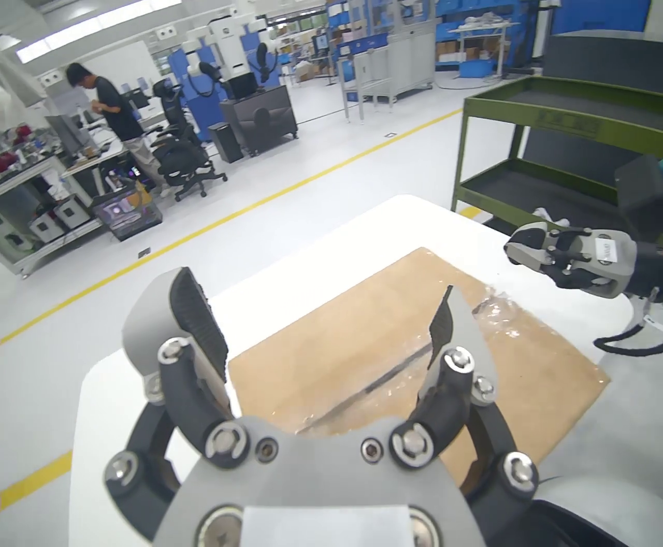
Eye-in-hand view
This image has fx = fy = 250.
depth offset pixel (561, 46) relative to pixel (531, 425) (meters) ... 0.65
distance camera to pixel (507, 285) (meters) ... 0.47
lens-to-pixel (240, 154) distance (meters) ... 3.28
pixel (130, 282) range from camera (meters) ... 1.87
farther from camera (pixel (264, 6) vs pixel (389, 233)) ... pixel (264, 6)
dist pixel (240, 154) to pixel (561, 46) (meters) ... 3.27
